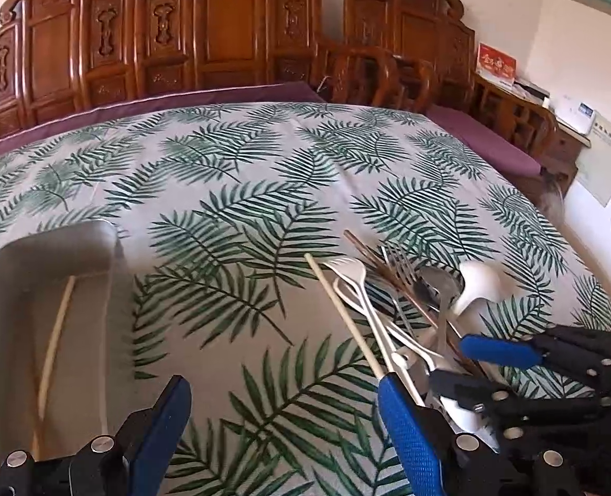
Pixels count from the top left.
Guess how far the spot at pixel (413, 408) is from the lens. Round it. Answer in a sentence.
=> Along the camera's viewing axis, the spot at pixel (413, 408) is 0.09 m out.
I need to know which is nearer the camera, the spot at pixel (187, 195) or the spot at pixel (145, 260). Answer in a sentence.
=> Of the spot at pixel (187, 195) and the spot at pixel (145, 260), the lower depth value goes to the spot at pixel (145, 260).
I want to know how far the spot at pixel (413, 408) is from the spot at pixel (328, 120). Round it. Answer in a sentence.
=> A string stretched from the spot at pixel (413, 408) to the spot at pixel (328, 120) would measure 0.54 m.
